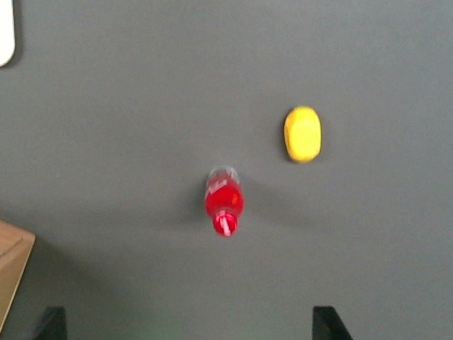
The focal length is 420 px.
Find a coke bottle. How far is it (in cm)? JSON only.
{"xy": [223, 200], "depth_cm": 51.8}
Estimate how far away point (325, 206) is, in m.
0.671
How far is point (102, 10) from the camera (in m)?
0.598
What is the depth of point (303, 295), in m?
0.710
